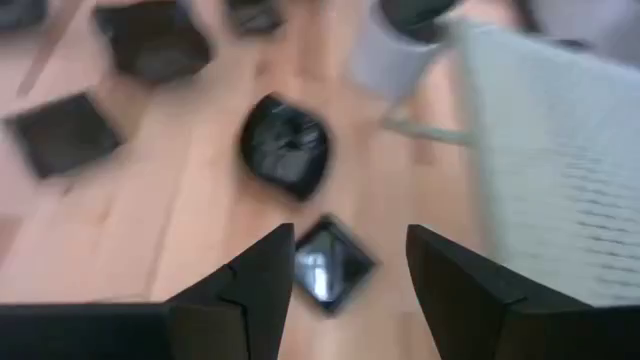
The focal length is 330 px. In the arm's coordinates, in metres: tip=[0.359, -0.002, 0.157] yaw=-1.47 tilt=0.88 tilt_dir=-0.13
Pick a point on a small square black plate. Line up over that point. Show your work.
Small square black plate: pixel (334, 265)
Going straight down, the gripper lands at: (276, 306)
Error right in the image ≈ 0.045 m
Error up in the image ≈ 0.033 m
Image right, in the arm's axes = (cos(yaw), sin(yaw)) = (cos(-1.47), sin(-1.47)) = (0.101, -0.995)
Image up, in the arm's axes = (-sin(yaw), cos(yaw)) = (0.995, 0.101)
Move = error right · image right + error up · image up = 0.045 · (0.101, -0.995) + 0.033 · (0.995, 0.101) = (0.037, -0.041) m
Goal = tip + move = (0.359, -0.002) + (0.037, -0.041) = (0.396, -0.043) m
Distance to move = √(0.037² + (-0.041)²) = 0.055 m
Lined up before the move (within 0.02 m)? 0.055 ≥ 0.02, so no
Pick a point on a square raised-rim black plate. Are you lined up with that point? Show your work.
Square raised-rim black plate: pixel (327, 228)
Going straight down, the gripper lands at: (276, 306)
Error right in the image ≈ 0.039 m
Error up in the image ≈ 0.065 m
Image right, in the arm's axes = (cos(yaw), sin(yaw)) = (cos(-1.47), sin(-1.47)) = (0.101, -0.995)
Image up, in the arm's axes = (-sin(yaw), cos(yaw)) = (0.995, 0.101)
Move = error right · image right + error up · image up = 0.039 · (0.101, -0.995) + 0.065 · (0.995, 0.101) = (0.069, -0.032) m
Goal = tip + move = (0.359, -0.002) + (0.069, -0.032) = (0.428, -0.034) m
Distance to move = √(0.069² + (-0.032)²) = 0.076 m
Lined up (within 0.02 m)? 0.076 ≥ 0.02, so no
